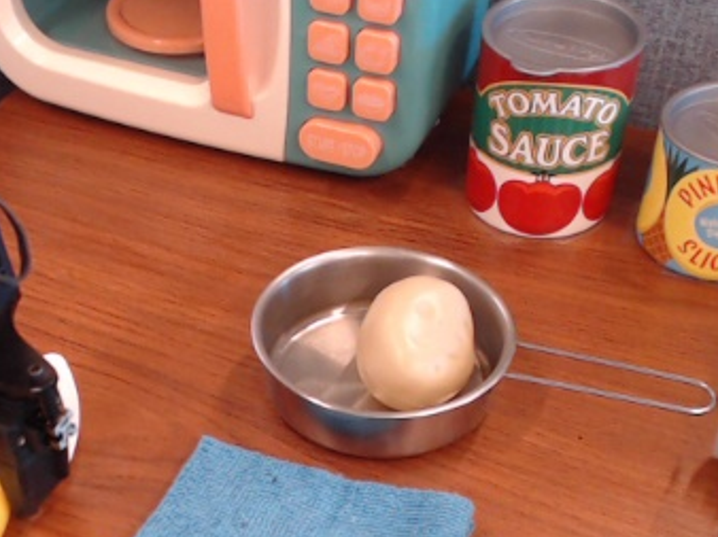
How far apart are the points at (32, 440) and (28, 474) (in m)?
0.012
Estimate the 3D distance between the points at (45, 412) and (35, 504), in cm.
4.2
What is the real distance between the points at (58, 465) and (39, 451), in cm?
2.9
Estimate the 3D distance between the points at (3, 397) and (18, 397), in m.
0.005
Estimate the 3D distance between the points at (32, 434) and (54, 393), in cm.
1.5
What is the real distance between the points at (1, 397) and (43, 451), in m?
0.025
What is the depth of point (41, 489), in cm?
45.3
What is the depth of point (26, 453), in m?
0.424
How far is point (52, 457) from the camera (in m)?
0.454
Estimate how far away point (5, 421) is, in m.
0.417
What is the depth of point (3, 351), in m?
0.419
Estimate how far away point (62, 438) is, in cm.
42.2
